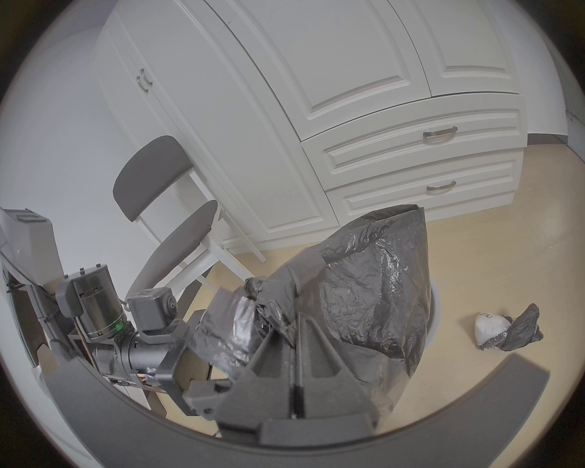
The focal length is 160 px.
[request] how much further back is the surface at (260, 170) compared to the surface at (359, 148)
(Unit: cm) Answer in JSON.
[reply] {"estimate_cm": 14.9}
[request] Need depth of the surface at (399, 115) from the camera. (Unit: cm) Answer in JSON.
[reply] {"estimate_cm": 30.0}
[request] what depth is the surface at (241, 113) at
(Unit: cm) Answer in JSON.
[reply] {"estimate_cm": 40.8}
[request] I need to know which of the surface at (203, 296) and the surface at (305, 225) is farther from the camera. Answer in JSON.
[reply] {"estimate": "surface at (203, 296)"}
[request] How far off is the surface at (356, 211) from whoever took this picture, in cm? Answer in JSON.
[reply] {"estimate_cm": 57.3}
